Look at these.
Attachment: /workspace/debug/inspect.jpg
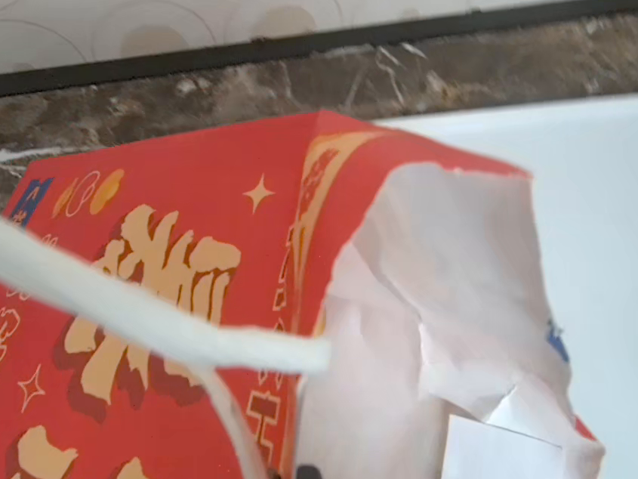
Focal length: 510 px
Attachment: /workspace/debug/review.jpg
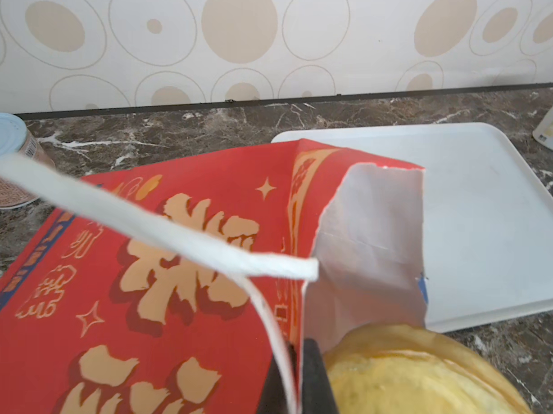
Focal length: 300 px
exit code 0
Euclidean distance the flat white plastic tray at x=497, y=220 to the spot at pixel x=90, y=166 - 523mm
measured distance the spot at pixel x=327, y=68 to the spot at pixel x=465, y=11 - 237mm
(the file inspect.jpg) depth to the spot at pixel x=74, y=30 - 385mm
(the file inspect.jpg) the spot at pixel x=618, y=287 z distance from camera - 357mm
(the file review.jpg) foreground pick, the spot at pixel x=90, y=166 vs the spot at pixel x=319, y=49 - The spot at pixel x=90, y=166
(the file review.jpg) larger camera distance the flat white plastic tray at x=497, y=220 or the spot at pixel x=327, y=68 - The spot at pixel x=327, y=68
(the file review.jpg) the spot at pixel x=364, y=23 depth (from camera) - 439mm
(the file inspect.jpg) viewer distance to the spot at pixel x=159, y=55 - 419mm
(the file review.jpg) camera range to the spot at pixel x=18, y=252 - 325mm
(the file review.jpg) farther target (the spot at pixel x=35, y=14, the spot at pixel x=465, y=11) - The spot at pixel x=465, y=11
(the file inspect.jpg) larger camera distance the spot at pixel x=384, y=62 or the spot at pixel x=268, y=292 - The spot at pixel x=384, y=62
